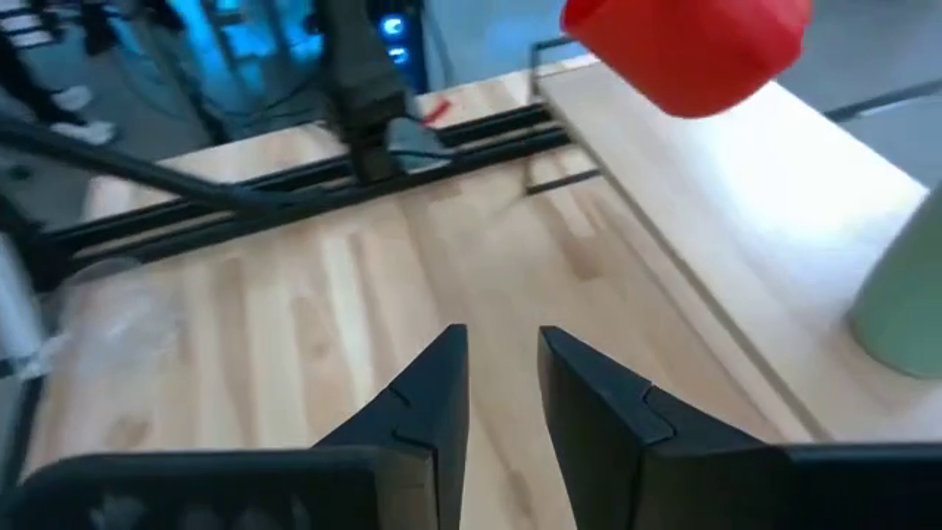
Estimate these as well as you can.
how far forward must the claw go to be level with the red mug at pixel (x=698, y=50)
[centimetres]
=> About 14.9cm.
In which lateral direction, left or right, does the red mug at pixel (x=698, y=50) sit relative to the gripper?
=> Right, I think.
